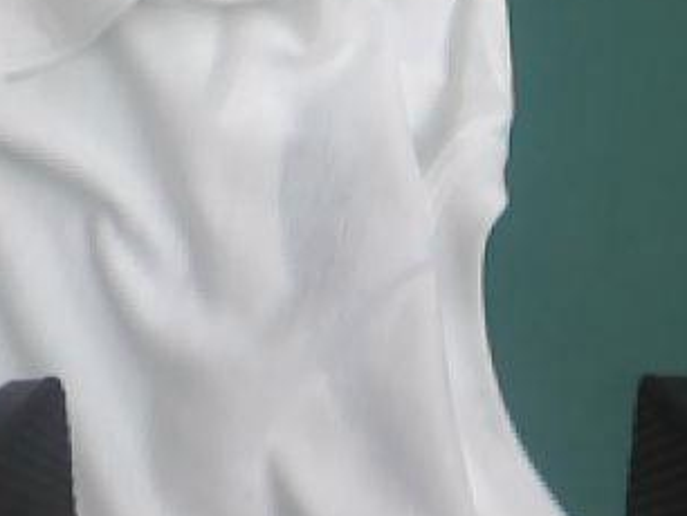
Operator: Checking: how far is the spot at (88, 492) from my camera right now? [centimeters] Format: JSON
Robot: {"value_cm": 32}
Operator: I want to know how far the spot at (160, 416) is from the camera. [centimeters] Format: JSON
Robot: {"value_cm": 33}
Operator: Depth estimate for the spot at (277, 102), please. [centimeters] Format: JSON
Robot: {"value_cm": 32}
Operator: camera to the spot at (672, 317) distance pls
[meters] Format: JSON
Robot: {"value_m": 0.36}
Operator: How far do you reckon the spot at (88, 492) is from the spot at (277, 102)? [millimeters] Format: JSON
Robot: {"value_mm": 125}
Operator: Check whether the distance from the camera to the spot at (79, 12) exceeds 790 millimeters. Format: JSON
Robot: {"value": false}
